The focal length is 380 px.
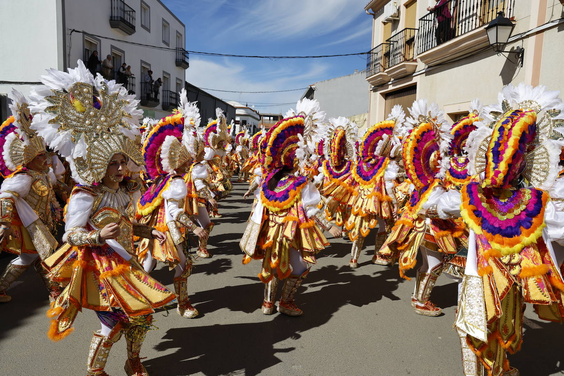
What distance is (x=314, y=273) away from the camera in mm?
5863

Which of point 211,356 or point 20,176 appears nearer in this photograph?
point 211,356

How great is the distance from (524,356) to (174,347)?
10.8 feet

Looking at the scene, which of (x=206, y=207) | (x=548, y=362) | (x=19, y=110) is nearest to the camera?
(x=548, y=362)

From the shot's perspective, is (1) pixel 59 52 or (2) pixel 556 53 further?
(1) pixel 59 52

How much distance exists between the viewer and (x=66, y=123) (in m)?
2.51

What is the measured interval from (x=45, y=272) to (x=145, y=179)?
148 inches

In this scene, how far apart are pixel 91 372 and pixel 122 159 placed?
1522 mm

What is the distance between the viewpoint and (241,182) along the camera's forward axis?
1903 cm

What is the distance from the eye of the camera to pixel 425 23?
12.5 metres

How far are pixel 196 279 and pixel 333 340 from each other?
2.44 m

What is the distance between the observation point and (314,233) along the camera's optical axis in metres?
4.07

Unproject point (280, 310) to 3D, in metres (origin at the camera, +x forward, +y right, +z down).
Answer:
(4.34, -0.02, 1.42)

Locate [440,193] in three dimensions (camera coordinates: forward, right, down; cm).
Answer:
(391, 165, 5)

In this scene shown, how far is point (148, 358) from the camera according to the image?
3354 millimetres

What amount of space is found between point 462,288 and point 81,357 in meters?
3.21

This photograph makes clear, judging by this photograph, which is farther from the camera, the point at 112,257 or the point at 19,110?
the point at 19,110

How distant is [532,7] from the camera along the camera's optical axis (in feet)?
26.7

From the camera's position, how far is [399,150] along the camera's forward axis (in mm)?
6203

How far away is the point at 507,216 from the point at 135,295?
259 cm

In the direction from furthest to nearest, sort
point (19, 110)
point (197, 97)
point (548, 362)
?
point (197, 97)
point (19, 110)
point (548, 362)

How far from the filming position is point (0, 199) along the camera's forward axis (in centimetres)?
402

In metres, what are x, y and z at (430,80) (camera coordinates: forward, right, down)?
(12.52, 4.95, -3.59)
